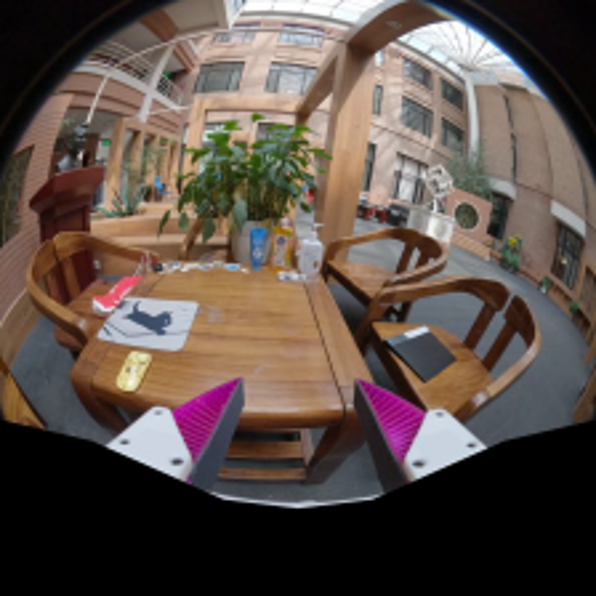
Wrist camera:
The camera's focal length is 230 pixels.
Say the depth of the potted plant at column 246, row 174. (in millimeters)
~1114 millimeters

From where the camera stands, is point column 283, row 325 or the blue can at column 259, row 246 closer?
point column 283, row 325

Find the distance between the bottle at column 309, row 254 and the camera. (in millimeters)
~877 millimeters

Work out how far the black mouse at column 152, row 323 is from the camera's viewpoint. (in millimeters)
~508 millimeters

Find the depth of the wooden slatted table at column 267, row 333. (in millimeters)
~555 millimeters

